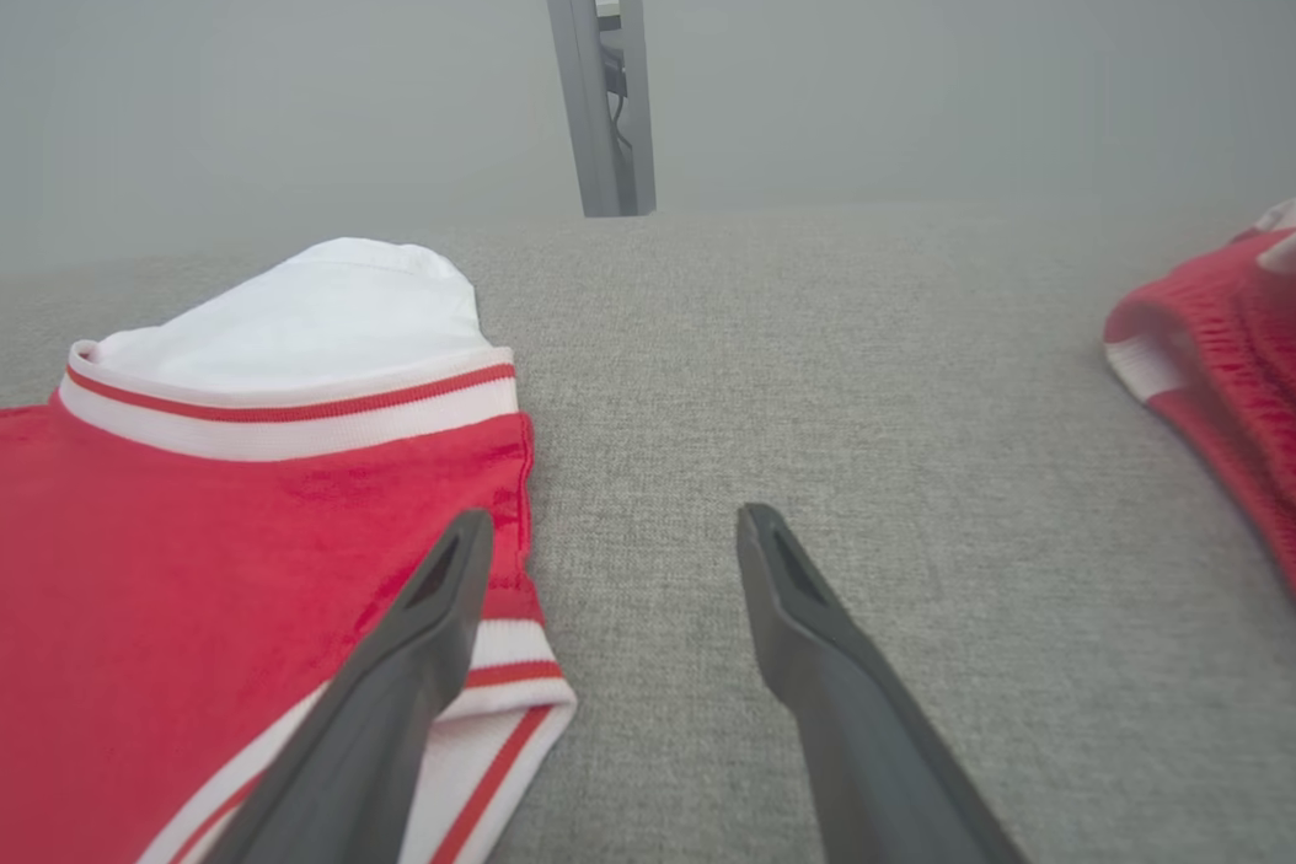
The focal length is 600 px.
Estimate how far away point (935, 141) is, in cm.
48.0
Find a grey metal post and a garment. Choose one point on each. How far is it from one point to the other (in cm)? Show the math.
Grey metal post: at (593, 100), depth ≈ 50.6 cm
Garment: at (126, 534), depth ≈ 15.3 cm
Gap across the image ≈ 32.0 cm
Depth gap = 50.6 − 15.3 = 35.3 cm
Straight-line distance = √(gap across the image² + depth gap²) = √(32.0² + 35.3²) = 47.6 cm
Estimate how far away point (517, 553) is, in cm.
12.7
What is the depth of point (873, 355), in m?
0.181
